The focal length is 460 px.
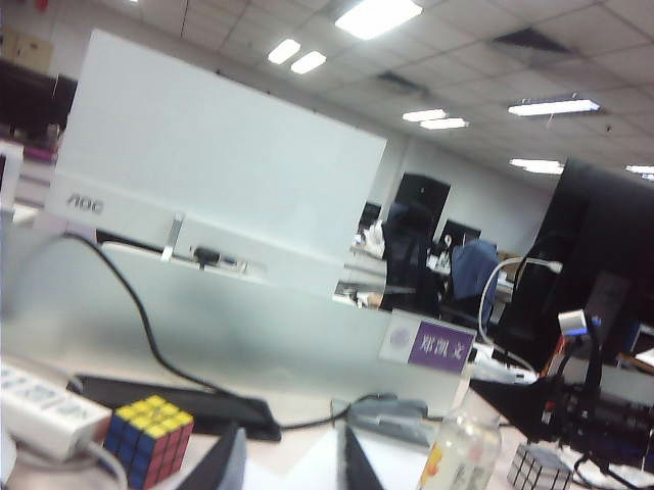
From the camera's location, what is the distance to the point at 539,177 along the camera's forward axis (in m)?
5.951

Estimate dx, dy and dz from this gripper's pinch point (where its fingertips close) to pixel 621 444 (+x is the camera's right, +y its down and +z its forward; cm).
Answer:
(25.7, 13.4, 30.7)

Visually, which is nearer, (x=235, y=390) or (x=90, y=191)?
(x=235, y=390)

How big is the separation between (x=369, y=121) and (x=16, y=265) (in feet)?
19.598

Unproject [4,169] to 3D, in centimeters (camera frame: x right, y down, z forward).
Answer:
(-57.7, -13.3, 81.0)

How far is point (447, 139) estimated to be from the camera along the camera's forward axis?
6046 mm

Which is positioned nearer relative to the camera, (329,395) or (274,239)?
(329,395)

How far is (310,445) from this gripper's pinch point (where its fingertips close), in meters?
0.572

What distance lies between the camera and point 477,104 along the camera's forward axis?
5.082 m

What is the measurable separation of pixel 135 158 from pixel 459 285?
303.2 cm

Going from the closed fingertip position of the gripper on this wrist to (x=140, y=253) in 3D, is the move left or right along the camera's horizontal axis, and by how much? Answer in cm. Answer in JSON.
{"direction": "left", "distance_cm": 25.9}

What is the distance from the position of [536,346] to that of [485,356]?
0.485 feet

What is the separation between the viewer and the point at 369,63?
489.4 centimetres

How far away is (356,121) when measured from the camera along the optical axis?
6327 millimetres

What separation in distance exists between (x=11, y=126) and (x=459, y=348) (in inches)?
154.55

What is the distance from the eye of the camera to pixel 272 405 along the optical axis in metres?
0.697

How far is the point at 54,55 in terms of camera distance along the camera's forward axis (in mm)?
4659

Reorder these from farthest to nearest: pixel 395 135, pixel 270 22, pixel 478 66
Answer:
pixel 395 135
pixel 270 22
pixel 478 66

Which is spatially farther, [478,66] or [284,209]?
[478,66]

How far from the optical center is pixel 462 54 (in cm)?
398.4

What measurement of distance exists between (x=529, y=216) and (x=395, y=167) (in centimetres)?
178.2

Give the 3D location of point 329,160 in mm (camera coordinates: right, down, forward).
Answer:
(-11, -157, 848)

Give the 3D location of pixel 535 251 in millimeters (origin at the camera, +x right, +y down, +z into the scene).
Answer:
(486, 13, 1130)

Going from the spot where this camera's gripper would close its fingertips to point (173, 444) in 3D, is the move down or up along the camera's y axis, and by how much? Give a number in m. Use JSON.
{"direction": "down", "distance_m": 0.158}

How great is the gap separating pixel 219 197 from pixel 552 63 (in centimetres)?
364.4

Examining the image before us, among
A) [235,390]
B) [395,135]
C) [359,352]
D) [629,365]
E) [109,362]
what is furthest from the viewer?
[395,135]

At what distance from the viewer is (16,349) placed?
61.2cm
